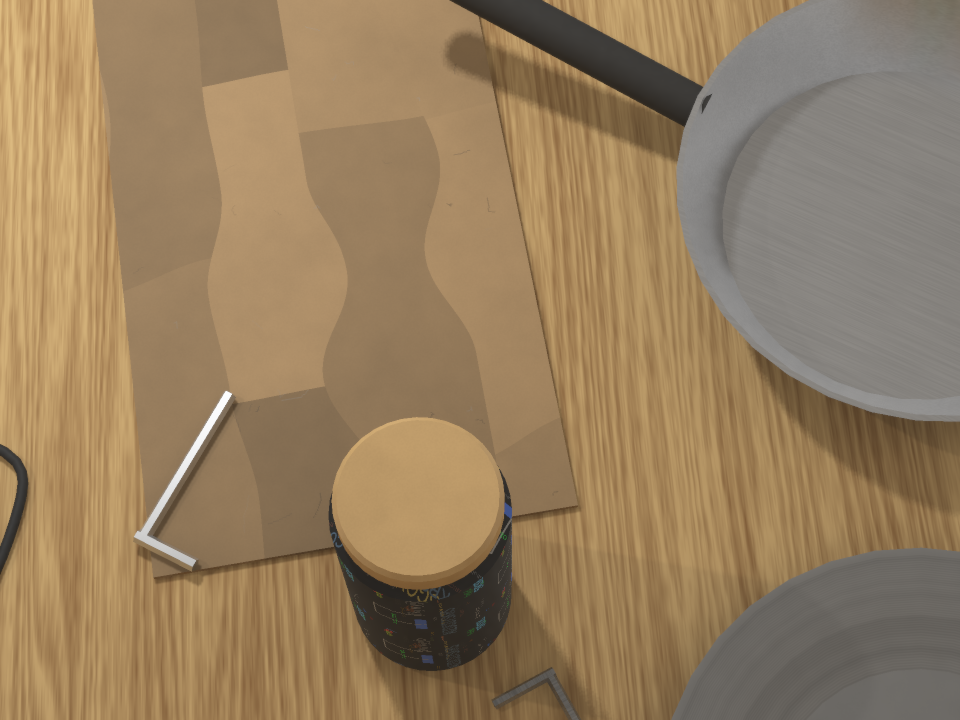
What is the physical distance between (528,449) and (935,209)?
0.803 feet

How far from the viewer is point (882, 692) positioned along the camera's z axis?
81.8 centimetres

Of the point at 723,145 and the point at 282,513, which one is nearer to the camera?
the point at 282,513

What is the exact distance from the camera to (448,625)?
748mm

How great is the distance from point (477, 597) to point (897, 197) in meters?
0.335

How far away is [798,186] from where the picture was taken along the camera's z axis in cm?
91.9

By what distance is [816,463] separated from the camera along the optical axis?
86.5 cm

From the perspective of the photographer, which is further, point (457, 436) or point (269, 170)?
point (269, 170)

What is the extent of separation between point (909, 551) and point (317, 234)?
1.087 feet

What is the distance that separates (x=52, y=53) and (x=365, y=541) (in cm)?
39.9

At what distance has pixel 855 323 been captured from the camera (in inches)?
34.99

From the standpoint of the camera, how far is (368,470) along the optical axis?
0.707m

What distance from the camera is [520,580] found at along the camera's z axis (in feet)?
2.772

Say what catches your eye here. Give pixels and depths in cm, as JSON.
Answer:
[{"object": "hex key", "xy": [176, 485], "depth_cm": 85.6}]

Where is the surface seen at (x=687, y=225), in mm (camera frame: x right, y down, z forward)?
(100, -65, 865)

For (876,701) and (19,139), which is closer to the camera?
(876,701)

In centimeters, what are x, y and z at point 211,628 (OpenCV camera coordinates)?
(-12.6, 12.6, 83.8)

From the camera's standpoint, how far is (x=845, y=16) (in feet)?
3.025
